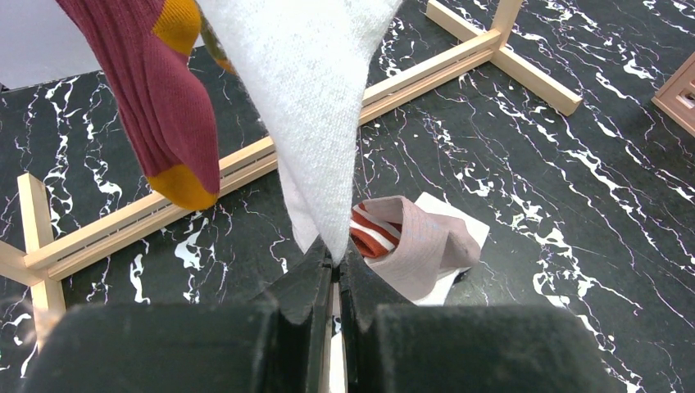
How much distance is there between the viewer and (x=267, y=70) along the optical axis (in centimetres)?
9.7

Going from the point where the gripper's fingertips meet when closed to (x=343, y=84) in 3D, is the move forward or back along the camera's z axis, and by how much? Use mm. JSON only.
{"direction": "back", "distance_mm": 51}

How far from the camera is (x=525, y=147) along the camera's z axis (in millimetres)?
411

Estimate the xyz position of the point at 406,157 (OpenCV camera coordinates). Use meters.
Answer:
(0.075, -0.049, 0.412)

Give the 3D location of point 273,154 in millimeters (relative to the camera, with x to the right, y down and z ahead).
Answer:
(-75, -51, 395)

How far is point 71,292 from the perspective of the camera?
1.125 feet

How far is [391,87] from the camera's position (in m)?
0.417

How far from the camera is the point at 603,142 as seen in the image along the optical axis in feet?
1.343

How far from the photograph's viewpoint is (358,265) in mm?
105

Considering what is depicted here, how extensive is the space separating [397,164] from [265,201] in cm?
15.6

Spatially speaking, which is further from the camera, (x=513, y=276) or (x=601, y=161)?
(x=601, y=161)

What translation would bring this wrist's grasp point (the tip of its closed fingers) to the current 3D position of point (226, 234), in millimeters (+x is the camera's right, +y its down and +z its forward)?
(-117, 18, 220)

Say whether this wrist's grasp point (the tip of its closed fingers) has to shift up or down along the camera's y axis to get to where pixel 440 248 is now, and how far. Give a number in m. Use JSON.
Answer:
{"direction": "down", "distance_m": 0.021}

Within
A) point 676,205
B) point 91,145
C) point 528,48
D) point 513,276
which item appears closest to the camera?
point 513,276

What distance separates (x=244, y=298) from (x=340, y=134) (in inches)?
10.71

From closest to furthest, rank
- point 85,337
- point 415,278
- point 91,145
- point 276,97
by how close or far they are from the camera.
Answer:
point 85,337
point 276,97
point 415,278
point 91,145

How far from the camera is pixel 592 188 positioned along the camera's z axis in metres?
0.377

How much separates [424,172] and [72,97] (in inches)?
19.54

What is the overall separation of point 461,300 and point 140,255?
1.051 feet

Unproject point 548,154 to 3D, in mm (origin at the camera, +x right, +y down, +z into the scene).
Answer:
(239, -53, 405)

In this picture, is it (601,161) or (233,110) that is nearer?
(601,161)

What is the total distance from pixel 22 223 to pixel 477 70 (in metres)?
0.585

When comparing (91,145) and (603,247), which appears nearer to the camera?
(603,247)

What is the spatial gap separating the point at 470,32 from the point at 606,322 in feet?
1.296

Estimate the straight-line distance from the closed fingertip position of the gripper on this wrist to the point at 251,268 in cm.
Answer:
22.3

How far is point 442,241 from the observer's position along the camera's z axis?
28.2 cm

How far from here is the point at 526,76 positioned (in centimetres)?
45.5
